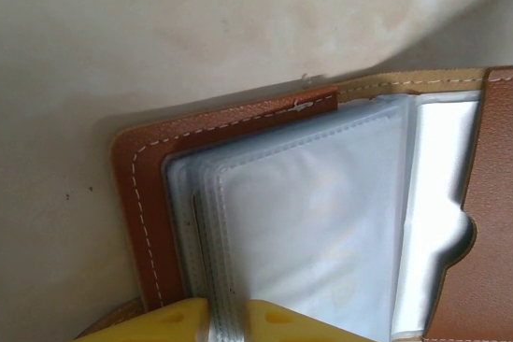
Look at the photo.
Vertical misalignment, gripper frame, to the stitched cover at [148, 207]: how much and which way? Measure in millimetres. No need to be exact.
33mm up
Which side of the fingers is the stitched cover at [148, 207] on, and how far over? Measure in millimetres. No need to be exact.
16mm to the left
Range to the stitched cover at [148, 207]? Measure in millimetres. No need to be exact.
77mm
